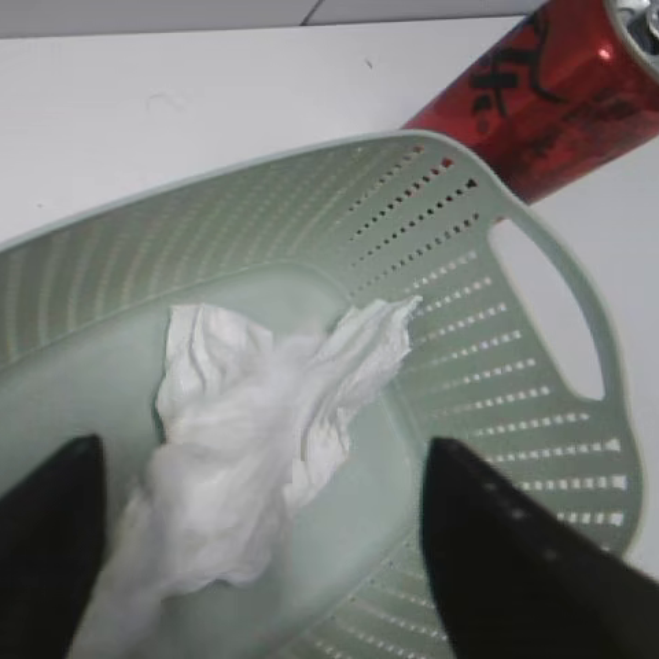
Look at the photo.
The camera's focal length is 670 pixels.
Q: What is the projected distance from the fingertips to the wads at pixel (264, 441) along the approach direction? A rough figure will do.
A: About 11 cm.
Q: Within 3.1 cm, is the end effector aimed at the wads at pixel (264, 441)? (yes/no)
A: No.
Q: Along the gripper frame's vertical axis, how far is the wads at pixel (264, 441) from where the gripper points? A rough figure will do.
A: 6 cm down.
